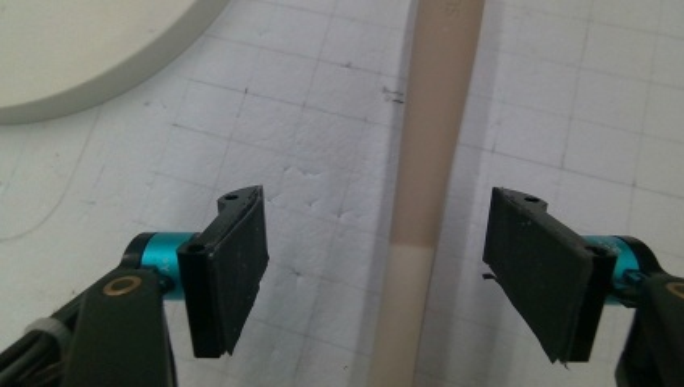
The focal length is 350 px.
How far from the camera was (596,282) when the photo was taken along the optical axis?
65 millimetres

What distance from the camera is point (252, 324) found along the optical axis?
0.121 meters

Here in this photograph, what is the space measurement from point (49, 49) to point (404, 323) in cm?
16.3

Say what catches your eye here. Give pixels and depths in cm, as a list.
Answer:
- handle [429, 153]: 11.7 cm

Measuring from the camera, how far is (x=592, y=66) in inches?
5.02

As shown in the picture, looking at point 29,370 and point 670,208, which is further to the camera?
point 670,208

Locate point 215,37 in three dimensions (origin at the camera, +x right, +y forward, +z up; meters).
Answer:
(-0.051, 0.140, 0.062)

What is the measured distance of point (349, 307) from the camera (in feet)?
0.392

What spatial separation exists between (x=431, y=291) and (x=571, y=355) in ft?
0.169

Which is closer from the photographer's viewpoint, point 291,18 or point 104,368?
point 104,368

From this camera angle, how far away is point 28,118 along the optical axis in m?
0.136

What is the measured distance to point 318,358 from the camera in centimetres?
11.7

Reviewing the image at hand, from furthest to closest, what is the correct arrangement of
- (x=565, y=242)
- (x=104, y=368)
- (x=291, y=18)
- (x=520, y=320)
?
1. (x=291, y=18)
2. (x=520, y=320)
3. (x=565, y=242)
4. (x=104, y=368)

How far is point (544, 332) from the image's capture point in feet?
0.246

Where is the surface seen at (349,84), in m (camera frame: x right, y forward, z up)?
(0.003, 0.133, 0.041)

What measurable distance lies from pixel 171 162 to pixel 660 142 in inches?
6.94

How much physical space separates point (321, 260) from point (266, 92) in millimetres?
67

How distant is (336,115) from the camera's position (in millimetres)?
131
